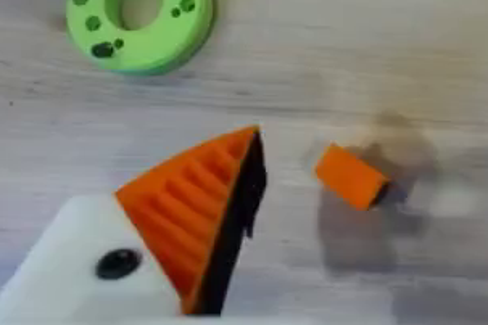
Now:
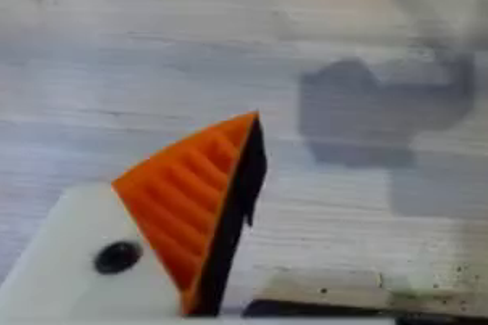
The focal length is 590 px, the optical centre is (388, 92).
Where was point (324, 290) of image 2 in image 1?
out of view
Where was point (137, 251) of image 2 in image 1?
on the gripper
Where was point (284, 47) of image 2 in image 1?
[290, 272]
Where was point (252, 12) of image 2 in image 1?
[265, 240]
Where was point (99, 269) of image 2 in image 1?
on the gripper
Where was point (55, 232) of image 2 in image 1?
on the gripper
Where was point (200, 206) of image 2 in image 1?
on the gripper
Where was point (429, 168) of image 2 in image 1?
out of view
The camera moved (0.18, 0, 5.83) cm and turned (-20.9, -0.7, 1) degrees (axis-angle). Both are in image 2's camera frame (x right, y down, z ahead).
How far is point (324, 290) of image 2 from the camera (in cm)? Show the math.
Match in image 1: out of view, so can't triangulate
Depth by eye ≈ 35.1 cm
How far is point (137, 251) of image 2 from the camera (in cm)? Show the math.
Match in image 1: it moves with the camera, so can't triangulate
Depth by eye ≈ 11.8 cm
